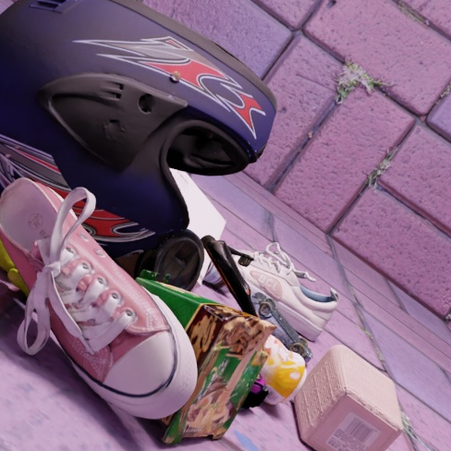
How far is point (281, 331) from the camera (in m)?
1.151
